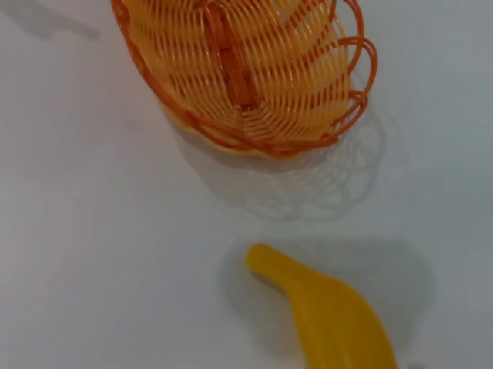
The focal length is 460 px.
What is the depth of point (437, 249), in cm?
24.4
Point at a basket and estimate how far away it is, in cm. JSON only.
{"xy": [249, 73], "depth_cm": 27.0}
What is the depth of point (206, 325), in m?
0.209
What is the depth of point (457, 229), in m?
0.251
